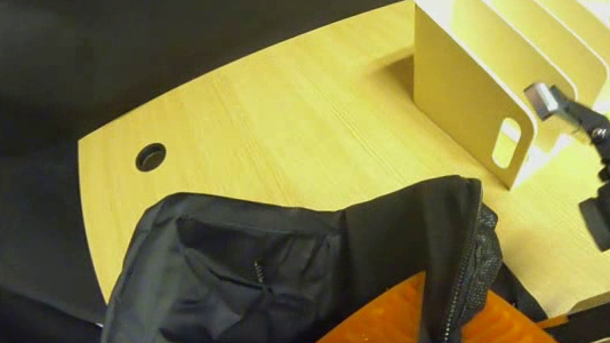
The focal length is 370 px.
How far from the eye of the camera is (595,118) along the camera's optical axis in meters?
0.220

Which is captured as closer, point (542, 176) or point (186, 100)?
point (542, 176)

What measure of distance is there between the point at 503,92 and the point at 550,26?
0.635 ft

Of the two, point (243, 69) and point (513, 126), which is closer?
point (513, 126)

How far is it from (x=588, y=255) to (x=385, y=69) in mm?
492

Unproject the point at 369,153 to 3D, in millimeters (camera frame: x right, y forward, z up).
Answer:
(95, 535, 30)

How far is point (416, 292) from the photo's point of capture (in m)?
0.123

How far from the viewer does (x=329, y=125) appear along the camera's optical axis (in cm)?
58.4

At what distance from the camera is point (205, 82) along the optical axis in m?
0.716

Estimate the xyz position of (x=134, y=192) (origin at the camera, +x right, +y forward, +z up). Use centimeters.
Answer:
(-31.4, 61.0, -4.9)

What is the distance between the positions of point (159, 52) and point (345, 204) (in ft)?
1.494

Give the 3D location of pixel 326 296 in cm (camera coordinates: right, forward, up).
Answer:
(1.2, 33.6, -13.6)

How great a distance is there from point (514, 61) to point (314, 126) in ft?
1.078

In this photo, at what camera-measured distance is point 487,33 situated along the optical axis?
41.9cm

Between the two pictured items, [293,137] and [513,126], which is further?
[293,137]

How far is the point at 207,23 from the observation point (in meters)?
0.603

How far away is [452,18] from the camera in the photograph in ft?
1.518

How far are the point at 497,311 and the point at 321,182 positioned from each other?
0.427m

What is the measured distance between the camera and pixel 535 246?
38.6 cm

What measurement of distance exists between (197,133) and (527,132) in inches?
21.16

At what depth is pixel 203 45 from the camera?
0.643 meters
